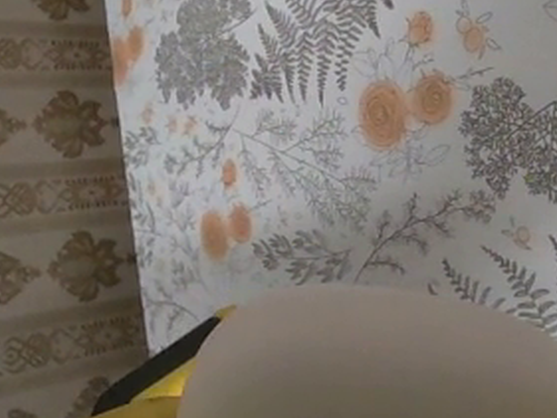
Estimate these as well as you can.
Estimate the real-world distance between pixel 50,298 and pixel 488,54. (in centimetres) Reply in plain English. Best guess: 52.9 centimeters.
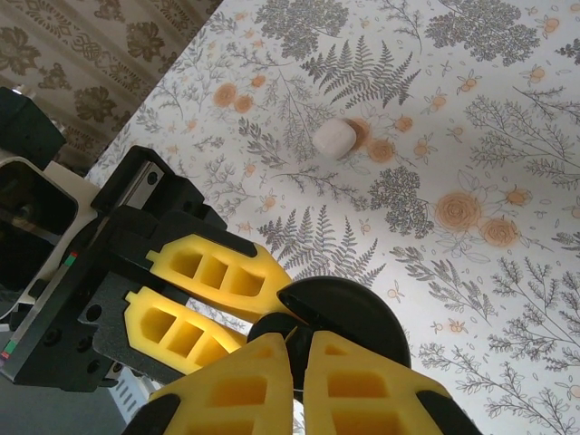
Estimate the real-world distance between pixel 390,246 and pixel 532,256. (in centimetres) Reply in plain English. Best guess: 12.6 centimeters.
